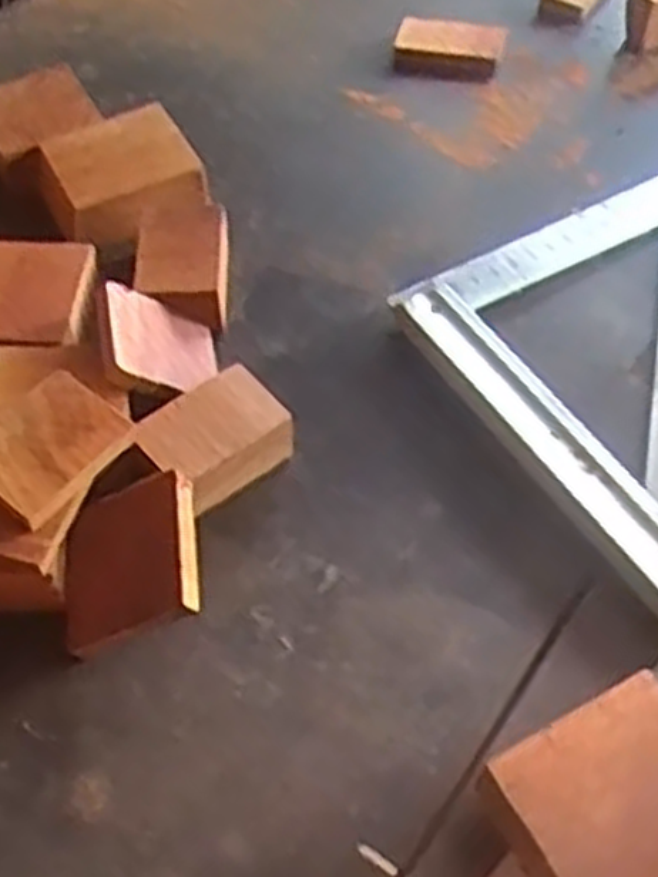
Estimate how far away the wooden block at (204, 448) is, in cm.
44.4
